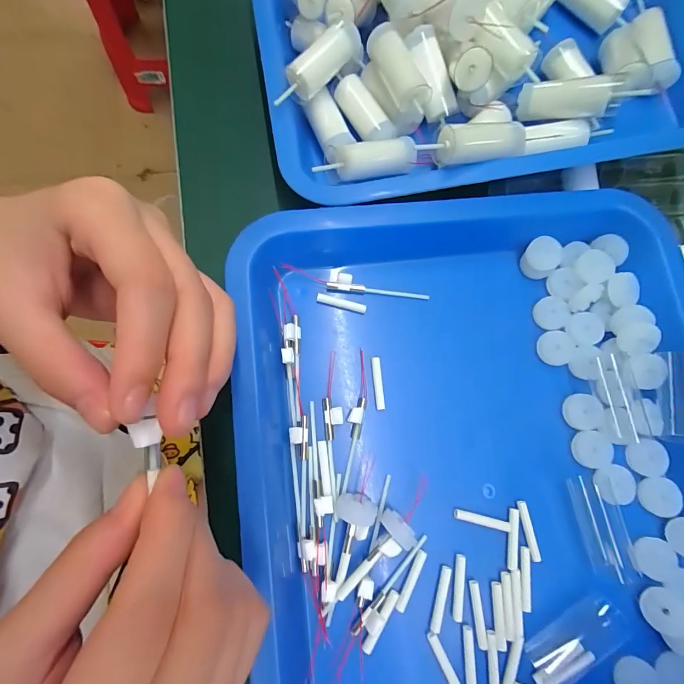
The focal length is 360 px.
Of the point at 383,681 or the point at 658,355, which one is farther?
the point at 658,355

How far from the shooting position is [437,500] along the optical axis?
20.0 centimetres

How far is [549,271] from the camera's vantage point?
229mm

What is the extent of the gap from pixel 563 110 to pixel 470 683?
1.062ft

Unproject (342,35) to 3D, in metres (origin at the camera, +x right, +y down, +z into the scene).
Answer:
(0.000, -0.183, 0.215)

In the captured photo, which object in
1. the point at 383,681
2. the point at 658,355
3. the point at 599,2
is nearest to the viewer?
the point at 383,681

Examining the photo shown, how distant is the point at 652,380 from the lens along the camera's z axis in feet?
0.69

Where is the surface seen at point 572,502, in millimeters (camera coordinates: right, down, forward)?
(129, 90, 202)

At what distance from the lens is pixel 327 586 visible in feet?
0.59

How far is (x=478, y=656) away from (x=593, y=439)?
0.427 ft

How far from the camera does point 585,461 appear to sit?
0.21 m

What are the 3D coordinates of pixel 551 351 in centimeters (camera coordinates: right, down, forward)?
(12.9, 0.6, 22.1)

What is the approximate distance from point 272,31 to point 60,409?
0.34 meters

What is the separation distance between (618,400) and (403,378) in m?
0.13

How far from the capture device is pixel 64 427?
30.5 centimetres

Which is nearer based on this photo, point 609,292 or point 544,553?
point 544,553

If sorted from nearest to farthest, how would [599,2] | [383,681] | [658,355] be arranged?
[383,681] → [658,355] → [599,2]

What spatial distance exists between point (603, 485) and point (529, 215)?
0.530 feet

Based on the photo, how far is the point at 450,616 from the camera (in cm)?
18.5

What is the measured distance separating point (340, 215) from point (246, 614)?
186 millimetres

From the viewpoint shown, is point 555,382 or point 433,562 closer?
point 433,562

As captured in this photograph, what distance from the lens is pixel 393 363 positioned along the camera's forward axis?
21.7 cm

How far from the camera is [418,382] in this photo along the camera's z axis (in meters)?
0.22
